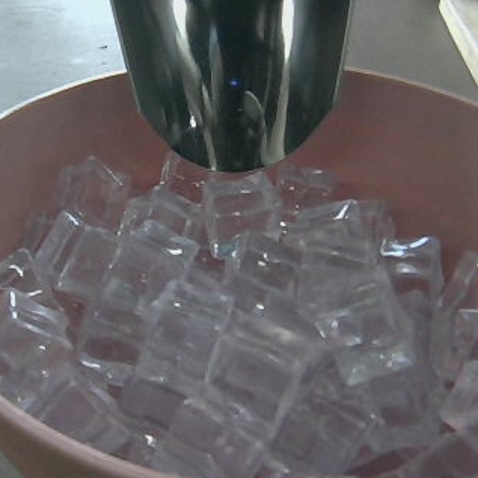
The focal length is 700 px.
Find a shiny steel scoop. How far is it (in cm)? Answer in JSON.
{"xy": [231, 9], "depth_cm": 19.6}
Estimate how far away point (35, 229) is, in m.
0.24
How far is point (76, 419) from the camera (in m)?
0.18
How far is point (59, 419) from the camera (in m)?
0.18
